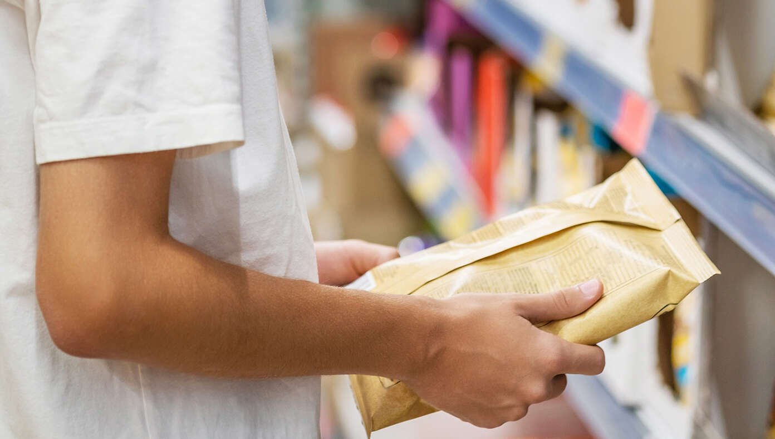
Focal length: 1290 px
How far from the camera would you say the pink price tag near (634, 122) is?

About 1.458 m

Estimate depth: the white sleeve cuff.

About 0.934 m

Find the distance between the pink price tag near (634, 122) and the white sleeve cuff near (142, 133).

About 0.696 m

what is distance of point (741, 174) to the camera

About 1.208 m

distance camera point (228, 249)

About 1.061 m

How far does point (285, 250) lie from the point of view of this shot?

About 1.077 m

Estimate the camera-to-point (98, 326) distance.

About 0.941 m

